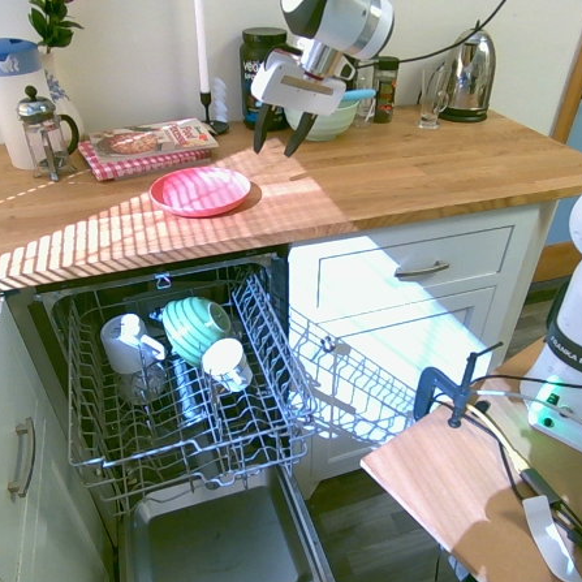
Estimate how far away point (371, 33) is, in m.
0.773
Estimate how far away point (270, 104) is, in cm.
90.7
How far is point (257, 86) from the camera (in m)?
0.874
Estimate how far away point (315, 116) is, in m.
0.995
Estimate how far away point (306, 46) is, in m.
0.863
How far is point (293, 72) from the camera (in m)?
0.880
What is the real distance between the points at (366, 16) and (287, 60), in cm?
15.6
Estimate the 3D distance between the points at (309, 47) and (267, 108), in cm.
12.1
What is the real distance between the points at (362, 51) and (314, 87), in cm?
15.3
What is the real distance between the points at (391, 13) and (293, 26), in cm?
15.4
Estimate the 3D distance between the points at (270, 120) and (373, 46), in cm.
22.4
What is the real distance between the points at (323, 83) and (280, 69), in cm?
11.6
